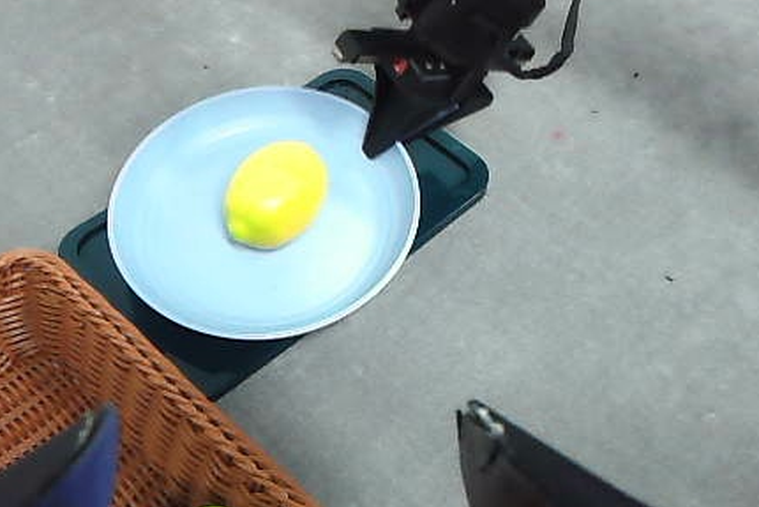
dist the plate at 225,288 to the lemon at 279,188: 0.07 meters.
the lemon physical width: 0.06 meters.
the plate width estimate: 0.20 meters.
distance camera to the lemon: 0.49 meters.
